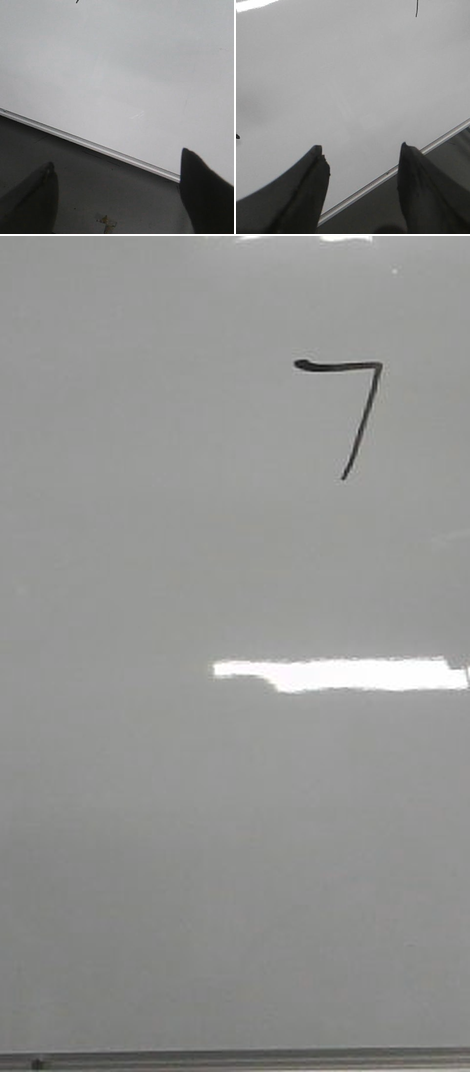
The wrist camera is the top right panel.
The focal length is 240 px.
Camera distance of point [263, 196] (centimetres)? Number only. 7.7
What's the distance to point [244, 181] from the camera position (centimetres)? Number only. 36.6
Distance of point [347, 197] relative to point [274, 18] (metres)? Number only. 0.323
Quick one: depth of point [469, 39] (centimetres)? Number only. 45.5
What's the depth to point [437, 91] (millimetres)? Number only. 467
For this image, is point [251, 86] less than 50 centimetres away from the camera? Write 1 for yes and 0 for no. 1
